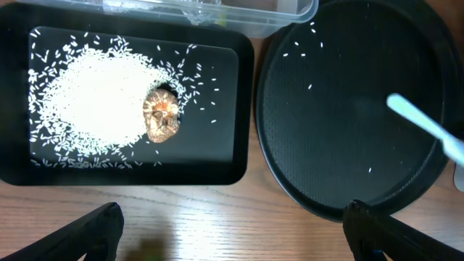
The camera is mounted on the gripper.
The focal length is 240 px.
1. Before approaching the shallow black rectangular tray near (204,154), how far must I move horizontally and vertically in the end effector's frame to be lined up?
left: 4.1 centimeters; down: 9.9 centimeters
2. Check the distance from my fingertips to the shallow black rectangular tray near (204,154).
23.1 centimeters
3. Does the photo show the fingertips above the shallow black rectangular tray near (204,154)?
no
